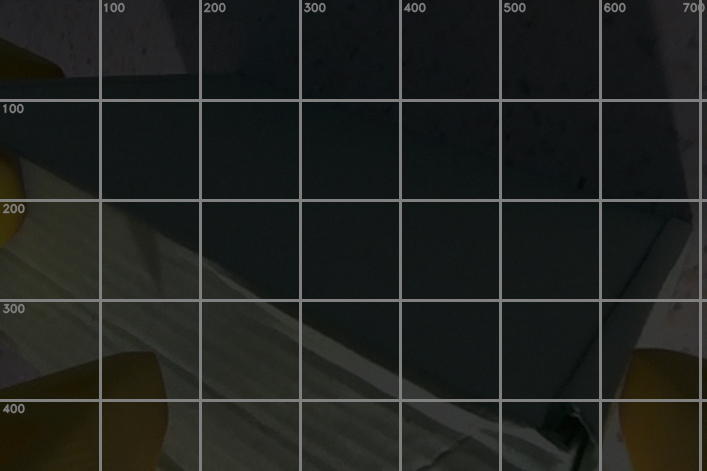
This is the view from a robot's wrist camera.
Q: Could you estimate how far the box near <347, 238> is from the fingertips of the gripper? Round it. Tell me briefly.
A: 0.03 m from the fingertips.
